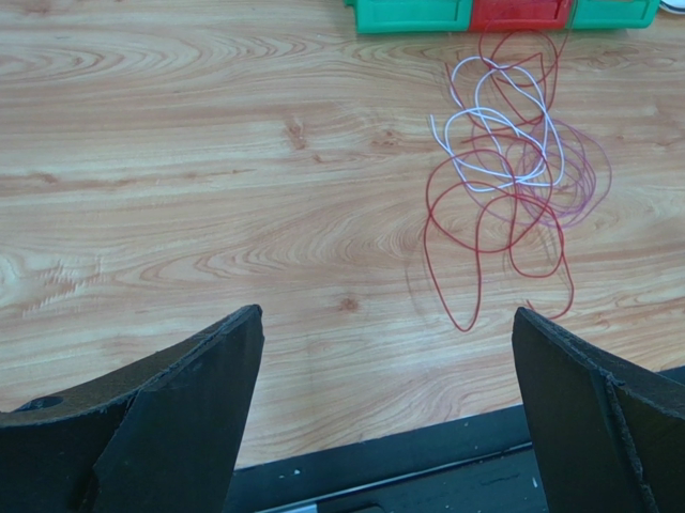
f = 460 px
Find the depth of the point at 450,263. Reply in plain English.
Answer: About 435 millimetres.
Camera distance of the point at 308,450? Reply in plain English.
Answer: It's 379 millimetres away.
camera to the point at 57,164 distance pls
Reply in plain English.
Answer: Looks like 413 millimetres.
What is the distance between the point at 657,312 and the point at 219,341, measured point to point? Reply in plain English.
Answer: Roughly 495 millimetres in a straight line.
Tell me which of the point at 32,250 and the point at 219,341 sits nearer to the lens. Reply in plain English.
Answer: The closer one is the point at 219,341.
